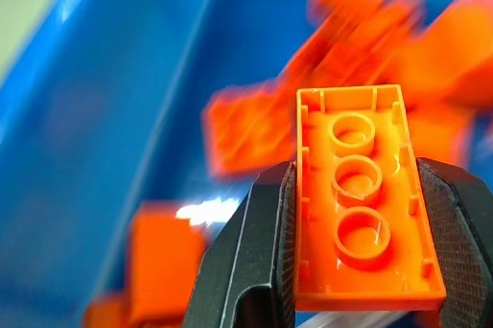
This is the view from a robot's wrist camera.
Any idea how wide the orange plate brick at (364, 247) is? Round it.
About 1 in.

